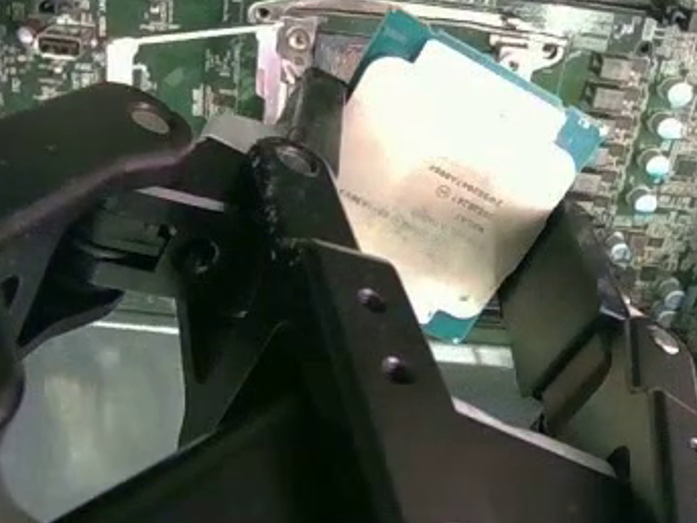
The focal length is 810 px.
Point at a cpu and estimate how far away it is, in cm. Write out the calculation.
Position in the image: (450, 190)
Edges: (344, 109), (533, 243)
Span in pixels = √((533 − 344)² + (243 − 109)²) = 232 px
Real span ≈ 4.3 cm
Distance = focal length × real span / span in pixels = 810 × 4.3 / 232 = 15.0 cm
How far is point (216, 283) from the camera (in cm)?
10.7
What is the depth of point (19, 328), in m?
0.09
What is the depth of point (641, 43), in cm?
26.7
